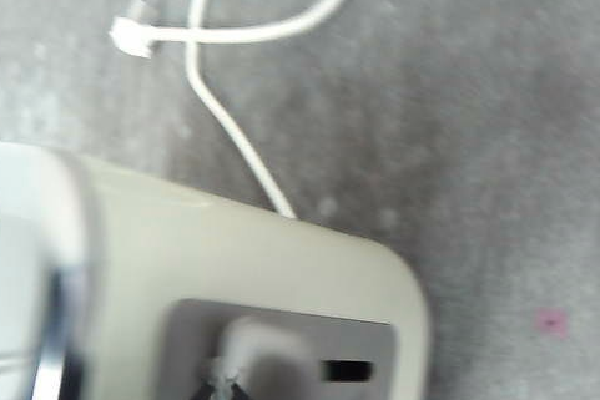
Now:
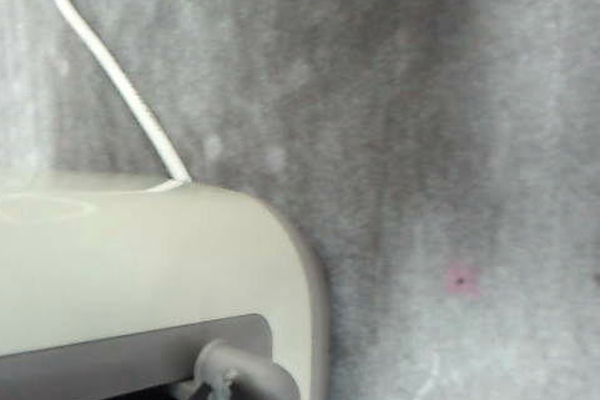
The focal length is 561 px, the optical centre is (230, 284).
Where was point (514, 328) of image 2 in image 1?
[595, 361]
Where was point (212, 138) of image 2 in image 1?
[328, 199]
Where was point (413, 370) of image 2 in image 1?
[502, 395]
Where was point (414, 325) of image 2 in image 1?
[507, 357]
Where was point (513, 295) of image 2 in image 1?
[596, 335]
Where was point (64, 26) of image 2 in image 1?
[192, 100]
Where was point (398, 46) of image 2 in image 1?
[509, 143]
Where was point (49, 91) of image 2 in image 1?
[165, 149]
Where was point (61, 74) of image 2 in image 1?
[181, 137]
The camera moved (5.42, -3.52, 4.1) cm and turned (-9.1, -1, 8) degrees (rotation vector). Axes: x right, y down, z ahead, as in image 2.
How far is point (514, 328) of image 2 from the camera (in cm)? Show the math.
In image 1: (595, 361)
Lens distortion: small
Without the rotation = (595, 361) rotated by (9.1, 1, -8) degrees = (609, 219)
Parallax in y = 219 - 328 = -109 px
Pixels from centre = 219 - 284 = -65 px
Depth = (focal length * move down - pixels from centre * move ahead) / parallax = (561 * (-3.52) - (-65) * 4.1) / (-109) = (-1974.72 - (-266.5)) / (-109) = -1708.22 / (-109) = 15.7 cm
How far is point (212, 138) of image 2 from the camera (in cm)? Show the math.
In image 1: (328, 199)
Lens distortion: small
Without the rotation = (328, 199) rotated by (9.1, 1, -8) degrees = (322, 90)
Parallax in x = 322 - 212 = 110 px
Pixels from centre = 322 - 230 = 92 px
Depth = (focal length * move right - pixels from centre * move ahead) / parallax = (561 * 5.42 - 92 * 4.1) / 110 = (3040.62 - 377.2) / 110 = 2663.42 / 110 = 24.2 cm
